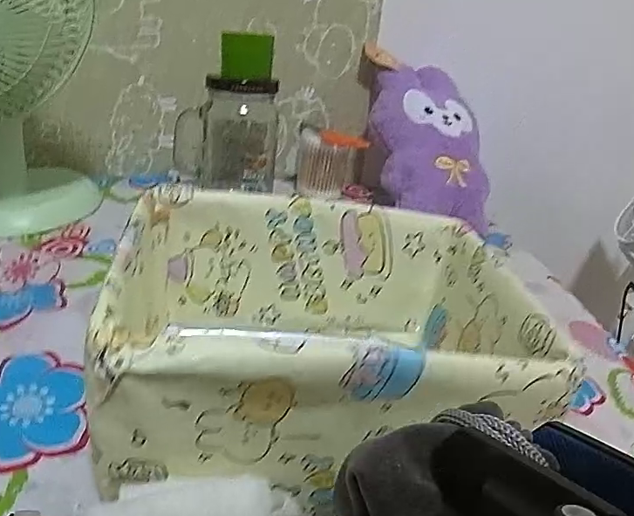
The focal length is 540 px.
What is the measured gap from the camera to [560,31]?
0.69 meters

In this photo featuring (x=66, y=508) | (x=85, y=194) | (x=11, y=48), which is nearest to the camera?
(x=66, y=508)

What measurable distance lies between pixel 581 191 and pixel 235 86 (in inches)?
23.94

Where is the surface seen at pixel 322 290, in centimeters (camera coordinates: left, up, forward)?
(-0.3, -2.0, 32.9)

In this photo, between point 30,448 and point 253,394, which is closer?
point 253,394

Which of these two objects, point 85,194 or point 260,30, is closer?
point 85,194

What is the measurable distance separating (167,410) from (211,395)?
0.054 ft

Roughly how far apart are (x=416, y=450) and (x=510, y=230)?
2.498ft

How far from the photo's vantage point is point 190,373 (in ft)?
0.54

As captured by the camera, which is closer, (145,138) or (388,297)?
(388,297)

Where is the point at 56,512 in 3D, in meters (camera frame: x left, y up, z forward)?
(0.113, -0.111, 0.197)

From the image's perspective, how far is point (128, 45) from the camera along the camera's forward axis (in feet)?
1.89

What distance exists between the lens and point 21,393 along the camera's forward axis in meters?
0.26

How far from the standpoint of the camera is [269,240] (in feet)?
1.03

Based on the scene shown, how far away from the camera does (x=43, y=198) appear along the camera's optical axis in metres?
0.48

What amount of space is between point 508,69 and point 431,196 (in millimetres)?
281

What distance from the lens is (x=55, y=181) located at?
0.53m

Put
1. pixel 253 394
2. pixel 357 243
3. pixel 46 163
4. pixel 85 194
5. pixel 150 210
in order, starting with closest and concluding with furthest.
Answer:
pixel 253 394 → pixel 150 210 → pixel 357 243 → pixel 85 194 → pixel 46 163

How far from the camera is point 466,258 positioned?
0.31m

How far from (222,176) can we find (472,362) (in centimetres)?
38.9

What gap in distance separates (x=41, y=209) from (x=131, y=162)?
7.36 inches

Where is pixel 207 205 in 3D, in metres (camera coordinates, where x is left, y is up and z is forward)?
(0.061, 0.030, 0.300)

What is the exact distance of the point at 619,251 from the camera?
0.89 m
